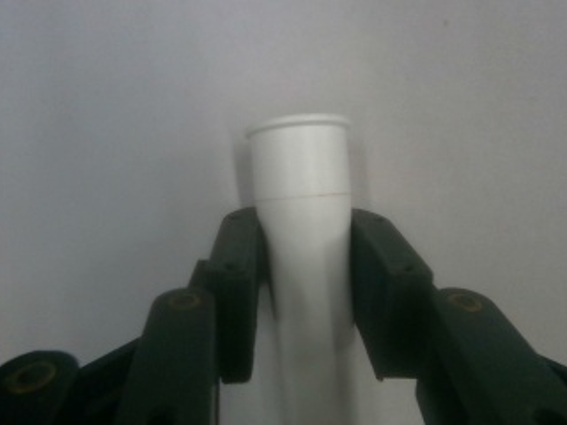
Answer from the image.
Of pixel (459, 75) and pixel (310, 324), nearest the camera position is pixel (310, 324).
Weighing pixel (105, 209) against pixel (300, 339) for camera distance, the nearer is pixel (300, 339).
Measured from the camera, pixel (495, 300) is 11.6 centimeters away.
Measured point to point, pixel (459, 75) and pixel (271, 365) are 10.1 centimeters apart.
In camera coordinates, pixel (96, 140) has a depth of 10.8 centimeters.
